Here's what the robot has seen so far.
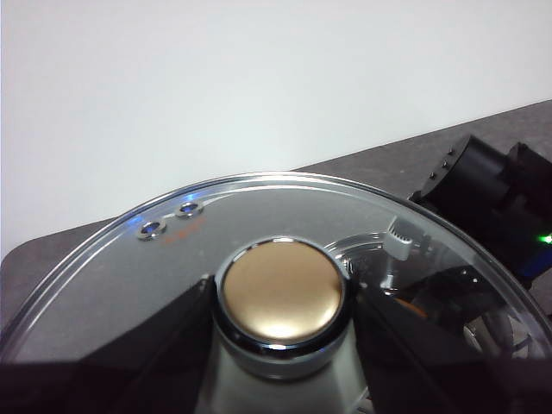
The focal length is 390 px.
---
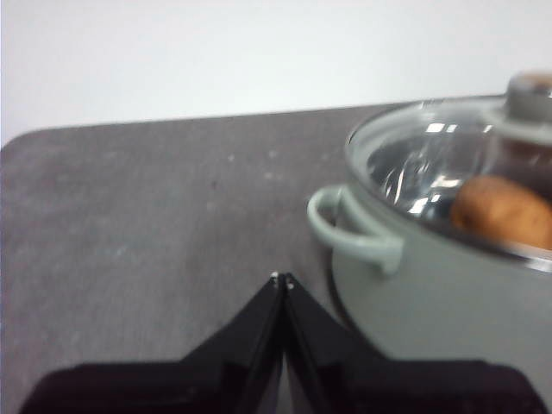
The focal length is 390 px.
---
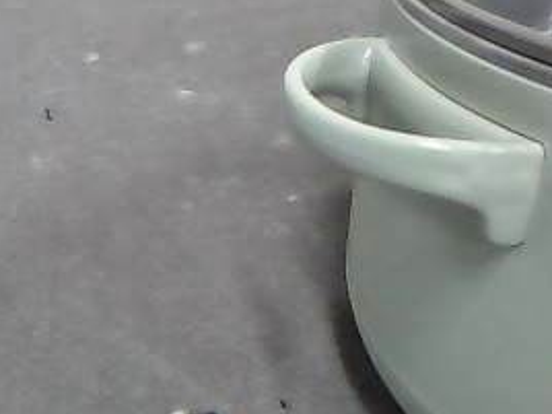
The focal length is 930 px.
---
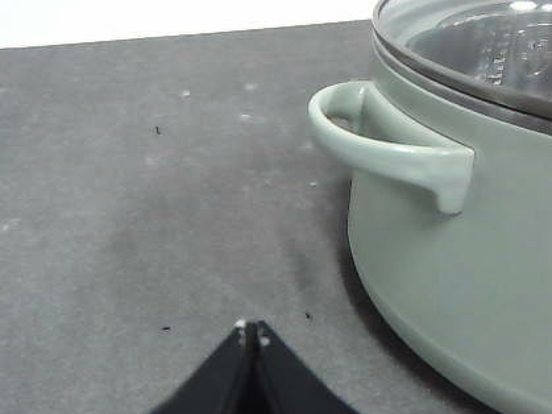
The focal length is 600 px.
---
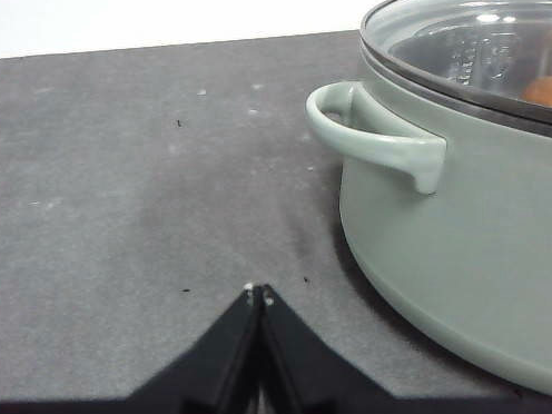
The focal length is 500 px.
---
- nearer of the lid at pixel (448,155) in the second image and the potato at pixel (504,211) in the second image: The potato
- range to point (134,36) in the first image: 68.6 cm
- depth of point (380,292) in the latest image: 26.9 cm
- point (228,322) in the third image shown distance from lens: 34.8 cm
